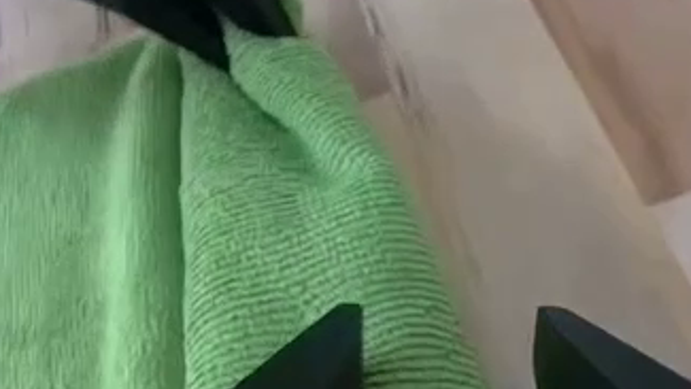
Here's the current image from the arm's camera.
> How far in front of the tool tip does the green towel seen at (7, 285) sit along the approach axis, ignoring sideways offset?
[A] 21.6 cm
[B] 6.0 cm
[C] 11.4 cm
B
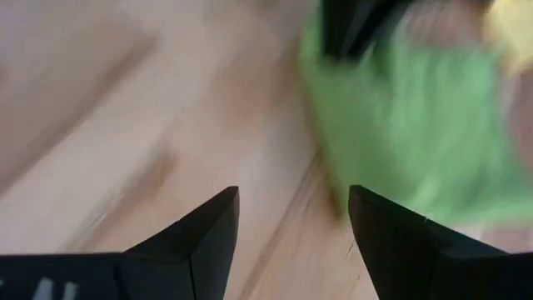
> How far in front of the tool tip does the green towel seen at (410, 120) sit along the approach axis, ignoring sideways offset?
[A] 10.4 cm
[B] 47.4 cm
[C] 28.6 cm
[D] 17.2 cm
A
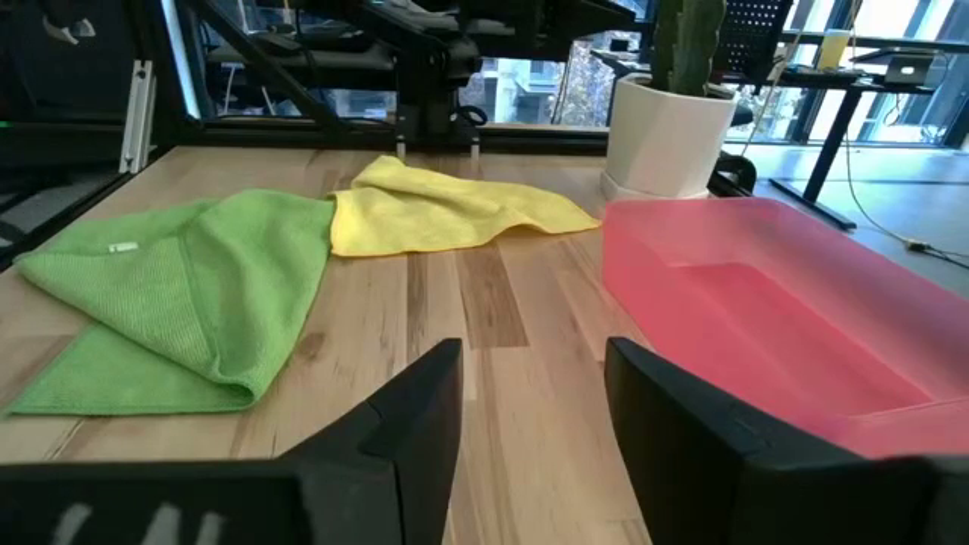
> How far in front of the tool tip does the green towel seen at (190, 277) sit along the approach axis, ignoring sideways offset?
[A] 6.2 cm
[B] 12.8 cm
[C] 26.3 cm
C
